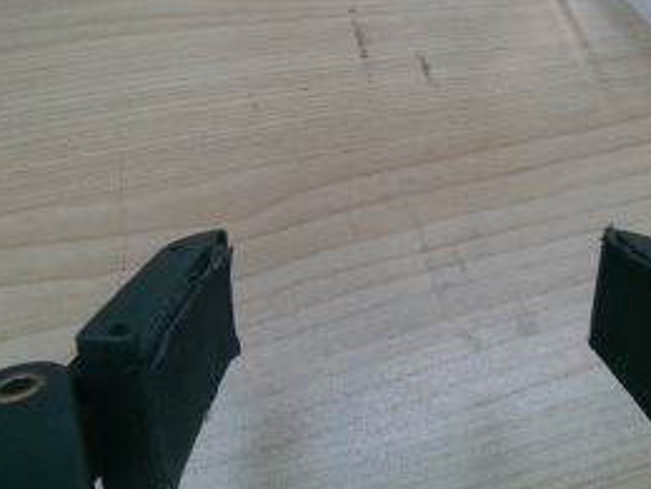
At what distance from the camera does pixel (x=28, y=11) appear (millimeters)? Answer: Maybe 212 mm.
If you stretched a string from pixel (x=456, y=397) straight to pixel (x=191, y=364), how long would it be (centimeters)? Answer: The distance is about 7.6 cm.
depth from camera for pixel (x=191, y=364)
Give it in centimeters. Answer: It's roughly 8.1 cm from the lens.
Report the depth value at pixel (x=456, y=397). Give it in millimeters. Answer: Depth: 133 mm.
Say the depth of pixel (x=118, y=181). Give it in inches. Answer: That's 6.7 in.
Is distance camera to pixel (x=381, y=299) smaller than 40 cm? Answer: yes
